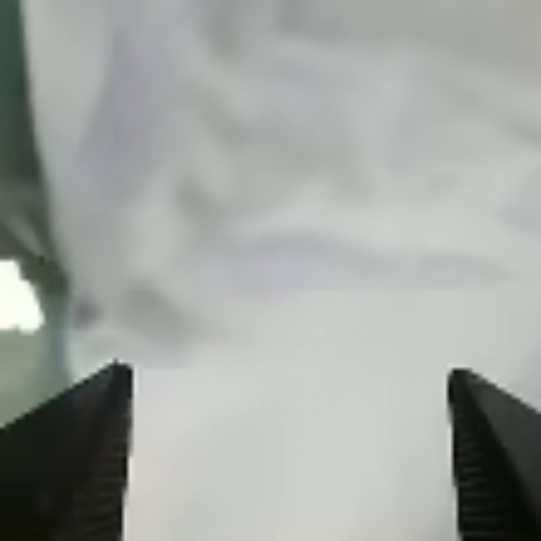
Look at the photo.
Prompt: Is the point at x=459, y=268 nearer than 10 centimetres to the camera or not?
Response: no

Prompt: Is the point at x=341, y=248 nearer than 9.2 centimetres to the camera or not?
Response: no

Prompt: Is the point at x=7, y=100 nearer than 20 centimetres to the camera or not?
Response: yes

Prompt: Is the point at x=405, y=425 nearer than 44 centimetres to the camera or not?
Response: yes

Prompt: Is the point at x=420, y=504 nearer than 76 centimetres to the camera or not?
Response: yes

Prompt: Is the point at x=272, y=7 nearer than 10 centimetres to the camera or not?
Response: no

